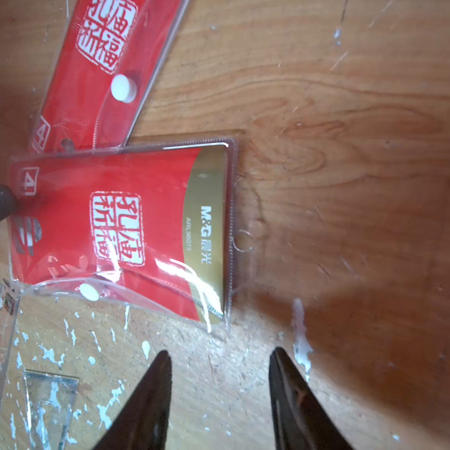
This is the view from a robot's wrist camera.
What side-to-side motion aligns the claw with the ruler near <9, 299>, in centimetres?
Roughly 18.5cm left for the ruler near <9, 299>.
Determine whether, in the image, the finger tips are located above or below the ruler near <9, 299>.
In the image, the finger tips are below the ruler near <9, 299>.
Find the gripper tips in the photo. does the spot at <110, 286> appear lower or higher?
The spot at <110, 286> is higher in the photo.
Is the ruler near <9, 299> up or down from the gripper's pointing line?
It's down.
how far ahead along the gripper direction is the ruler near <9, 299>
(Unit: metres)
Approximately 0.102m.
